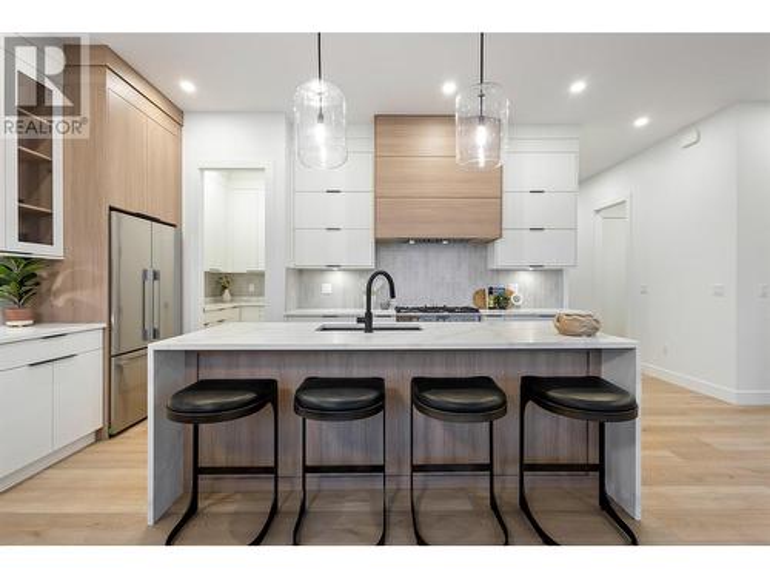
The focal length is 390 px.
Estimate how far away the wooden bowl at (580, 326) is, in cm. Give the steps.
Opposite edges: (554, 324), (601, 324)
Physical size ≈ 23.6 cm
Size in the image = 601 - 554 = 47 px
Depth = focal length * physical size / size in the image = 390 * 23.6 / 47 = 195.8 cm
